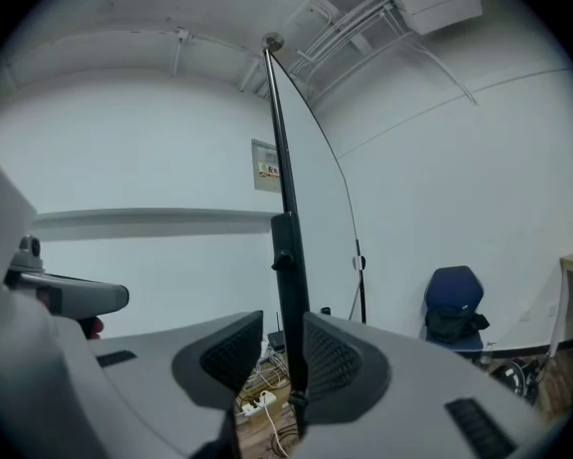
Please determine whether the surface at (421, 227) is closer to the camera than the post @ (288, 250).
1. Yes
2. No
2

How much distance separates the camera from the surface at (268, 206)?
1. 3864 millimeters
2. 2219 millimeters
3. 6728 millimeters
4. 1275 millimeters
4

Between the surface at (183, 279) and the surface at (363, 172), which is at greater depth?
1. the surface at (363, 172)
2. the surface at (183, 279)
1

